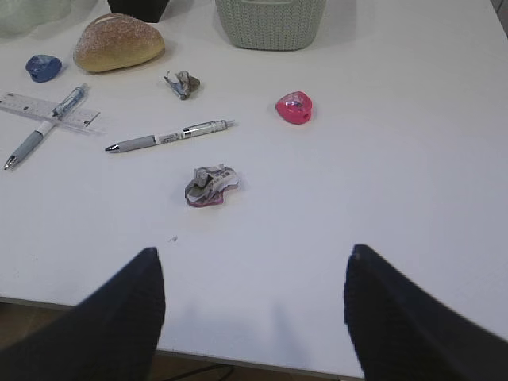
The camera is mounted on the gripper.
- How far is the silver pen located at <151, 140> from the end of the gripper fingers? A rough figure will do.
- about 35 cm
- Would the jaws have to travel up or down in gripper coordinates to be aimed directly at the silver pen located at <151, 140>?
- down
